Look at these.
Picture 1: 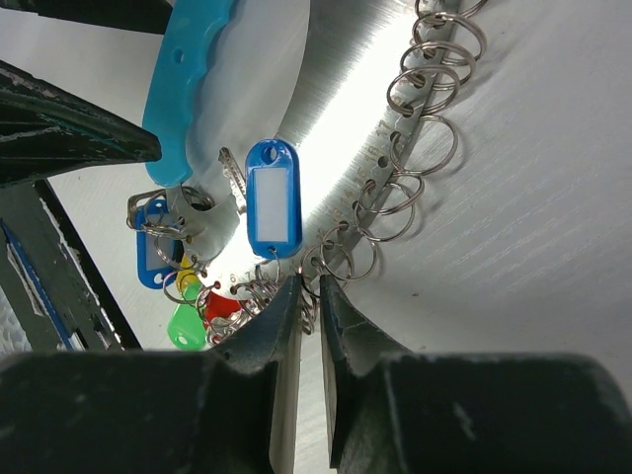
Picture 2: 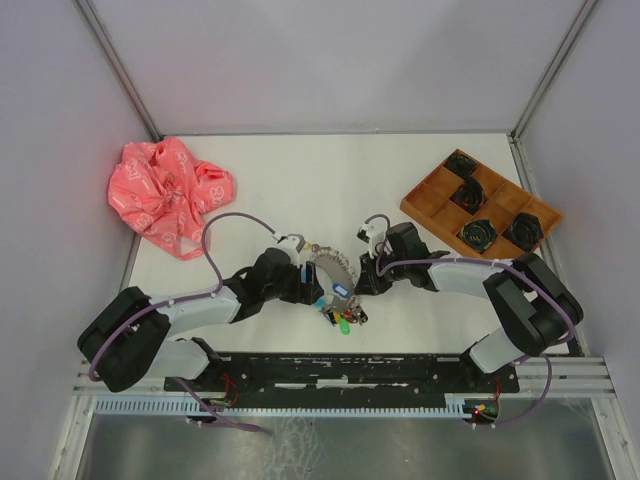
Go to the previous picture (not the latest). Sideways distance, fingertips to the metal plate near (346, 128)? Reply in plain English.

I'd say 1.4 centimeters to the right.

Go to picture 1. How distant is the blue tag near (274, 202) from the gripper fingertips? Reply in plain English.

I'd put it at 3.5 centimeters.

